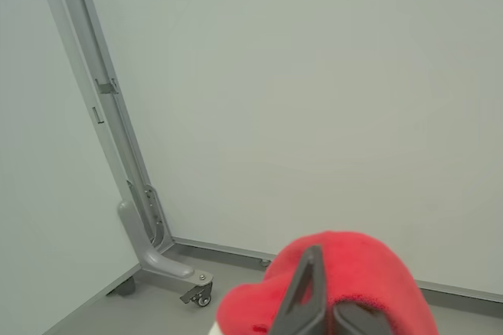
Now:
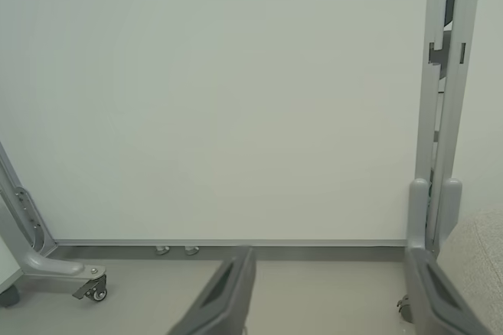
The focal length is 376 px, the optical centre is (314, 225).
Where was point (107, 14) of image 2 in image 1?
[246, 27]
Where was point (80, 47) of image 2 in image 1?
[217, 59]
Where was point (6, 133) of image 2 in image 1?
[142, 135]
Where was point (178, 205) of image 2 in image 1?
[289, 223]
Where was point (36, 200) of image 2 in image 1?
[160, 199]
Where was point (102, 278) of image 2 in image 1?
[209, 285]
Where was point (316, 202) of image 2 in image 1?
[439, 243]
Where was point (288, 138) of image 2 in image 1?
[418, 170]
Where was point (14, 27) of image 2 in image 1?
[159, 37]
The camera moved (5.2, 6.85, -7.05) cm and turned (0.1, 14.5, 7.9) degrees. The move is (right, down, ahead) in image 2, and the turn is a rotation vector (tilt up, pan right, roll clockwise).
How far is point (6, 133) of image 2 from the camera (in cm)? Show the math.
Match in image 1: (142, 135)
Lens distortion: too large to triangulate
Depth by eye ≈ 83.9 cm
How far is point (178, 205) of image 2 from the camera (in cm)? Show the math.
Match in image 1: (289, 223)
Lens distortion: small
Corrected for the turn = (289, 223) rotated by (-0.1, -14.5, -7.9) degrees = (190, 234)
Shift in y = 234 - 205 = 29 px
Pixels from centre = 234 - 225 = 9 px
Depth = (focal length · move down - pixels from centre · move ahead) / shift = (376 · 6.85 - 9 · (-7.05)) / 29 = (2575.6 - (-63.45)) / 29 = 2639.05 / 29 = 91.0 cm
